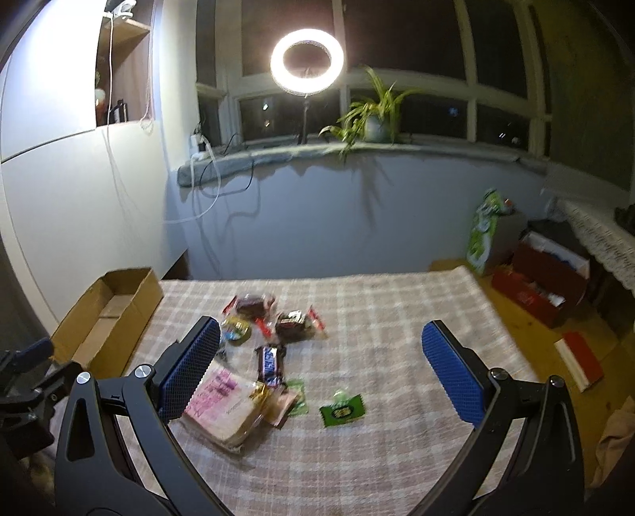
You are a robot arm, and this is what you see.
**Which is the more distant of the point at (x=272, y=104) and the point at (x=177, y=272)? Answer in a sentence.**
Of the pair the point at (x=272, y=104) and the point at (x=177, y=272), the one farther out is the point at (x=272, y=104).

**From where the camera stands, is the point at (x=337, y=434) or the point at (x=462, y=309) closer? Answer in a sentence.**
Weighing the point at (x=337, y=434) against the point at (x=462, y=309) for camera distance, the nearer is the point at (x=337, y=434).

**Find out if the point at (x=460, y=121) is farther than 820 millimetres from the camera**
Yes.

**Depth reading at the point at (x=147, y=331)? Answer in a sentence.**
Seen from the camera, the point at (x=147, y=331) lies at a depth of 327 millimetres.

**what is distance between the point at (x=460, y=121) and the point at (x=144, y=288)
Answer in a sentence.**
The point at (x=144, y=288) lies at a distance from the point at (x=460, y=121) of about 1853 millimetres.

**Checking: how far is the point at (x=144, y=288) from my camera right now? Answer in a sentence.**
From the viewpoint of this photo, the point at (x=144, y=288) is 346 millimetres away.

